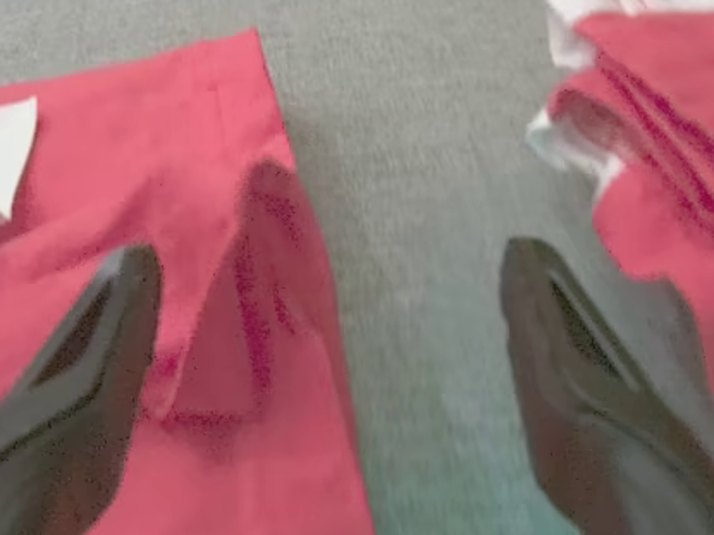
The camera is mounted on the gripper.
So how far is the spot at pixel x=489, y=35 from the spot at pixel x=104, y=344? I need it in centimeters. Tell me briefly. The distance from the spot at pixel x=489, y=35 to the spot at pixel x=104, y=344 is 15.8 centimeters.
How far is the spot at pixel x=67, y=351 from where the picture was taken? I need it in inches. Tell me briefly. From the lens, the spot at pixel x=67, y=351 is about 3.5 inches away.
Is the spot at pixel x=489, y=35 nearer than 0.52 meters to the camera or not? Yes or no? yes
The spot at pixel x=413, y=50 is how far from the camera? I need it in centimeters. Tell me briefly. The distance from the camera to the spot at pixel x=413, y=50 is 21.6 centimeters.
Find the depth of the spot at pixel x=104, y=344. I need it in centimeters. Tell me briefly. Measured from the camera, the spot at pixel x=104, y=344 is 8.9 centimeters away.
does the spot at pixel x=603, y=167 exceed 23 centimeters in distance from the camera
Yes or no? no
